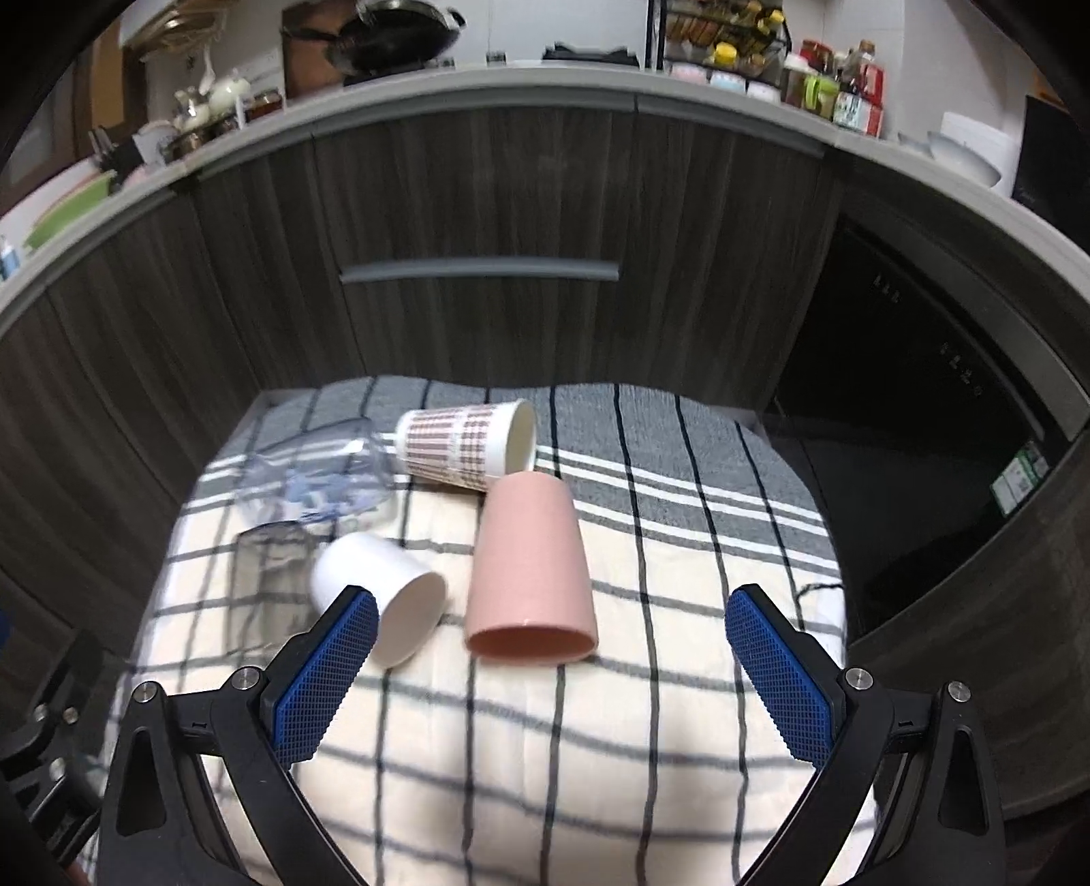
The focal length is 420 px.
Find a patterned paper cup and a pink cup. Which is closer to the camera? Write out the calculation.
Patterned paper cup: at (466, 444), depth ≈ 28.1 cm
Pink cup: at (526, 579), depth ≈ 21.1 cm
Comparison: 21.1 < 28.1
Closer to the camera: pink cup
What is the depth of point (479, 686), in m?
0.233
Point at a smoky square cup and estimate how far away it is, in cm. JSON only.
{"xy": [267, 573], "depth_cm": 26.4}
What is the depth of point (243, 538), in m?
0.232
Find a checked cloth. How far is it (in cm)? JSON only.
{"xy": [614, 736], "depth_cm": 21.4}
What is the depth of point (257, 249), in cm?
69.6
